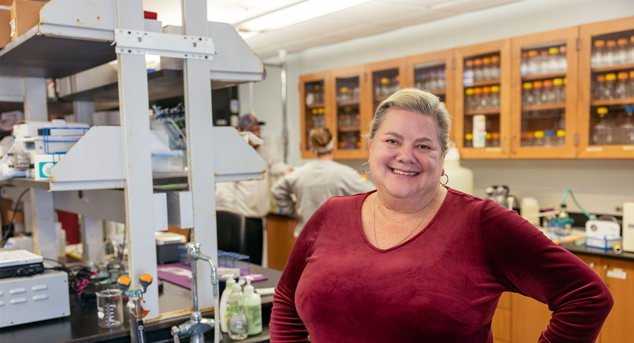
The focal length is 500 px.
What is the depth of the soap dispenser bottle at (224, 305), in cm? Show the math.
Endpoints: (231, 273), (222, 331)
Actual size ≈ 20.0 cm
Size in the image = √((231 − 222)² + (331 − 273)²) = 59 px
Distance from the camera = focal length × actual size ÷ size in the image = 500 × 20.0 ÷ 59 = 169.5 cm
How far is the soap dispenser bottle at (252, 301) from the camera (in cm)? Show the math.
Endpoints: (249, 276), (253, 335)
Actual size ≈ 20.2 cm
Size in the image = √((253 − 249)² + (335 − 276)²) = 59 px
Distance from the camera = focal length × actual size ÷ size in the image = 500 × 20.2 ÷ 59 = 171.2 cm
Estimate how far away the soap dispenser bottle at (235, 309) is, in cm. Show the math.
Endpoints: (234, 284), (239, 339)
Actual size ≈ 18.8 cm
Size in the image = √((239 − 234)² + (339 − 284)²) = 55 px
Distance from the camera = focal length × actual size ÷ size in the image = 500 × 18.8 ÷ 55 = 170.9 cm
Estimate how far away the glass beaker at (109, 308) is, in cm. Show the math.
Endpoints: (109, 289), (109, 328)
Actual size ≈ 13.3 cm
Size in the image = 328 − 289 = 39 px
Distance from the camera = focal length × actual size ÷ size in the image = 500 × 13.3 ÷ 39 = 170.5 cm
